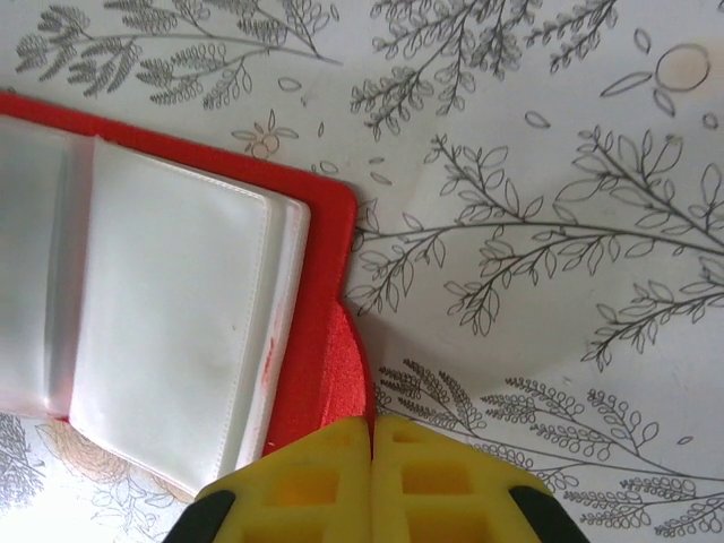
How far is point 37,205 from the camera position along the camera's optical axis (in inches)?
5.27

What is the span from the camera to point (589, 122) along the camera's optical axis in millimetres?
93

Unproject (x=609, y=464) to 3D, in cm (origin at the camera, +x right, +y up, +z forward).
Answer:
(5.7, -4.5, 10.3)

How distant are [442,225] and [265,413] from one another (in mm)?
73

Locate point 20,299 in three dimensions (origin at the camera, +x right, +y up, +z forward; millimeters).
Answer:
(-112, -9, 142)

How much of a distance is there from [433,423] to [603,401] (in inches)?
1.61

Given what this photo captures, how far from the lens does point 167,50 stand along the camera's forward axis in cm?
12.2

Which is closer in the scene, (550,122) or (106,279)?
(550,122)

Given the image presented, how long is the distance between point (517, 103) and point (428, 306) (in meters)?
0.05

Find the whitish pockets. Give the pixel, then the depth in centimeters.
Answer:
(171, 307), 12.8 centimeters

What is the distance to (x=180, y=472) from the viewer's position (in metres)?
0.14

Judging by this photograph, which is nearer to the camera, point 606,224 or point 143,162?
point 606,224

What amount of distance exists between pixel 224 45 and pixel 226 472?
0.12 metres

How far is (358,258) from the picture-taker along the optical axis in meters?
0.11

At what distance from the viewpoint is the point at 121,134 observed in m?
0.13

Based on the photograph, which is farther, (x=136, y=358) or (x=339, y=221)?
(x=136, y=358)

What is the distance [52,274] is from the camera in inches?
5.41

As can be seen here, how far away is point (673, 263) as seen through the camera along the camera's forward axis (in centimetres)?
9.2
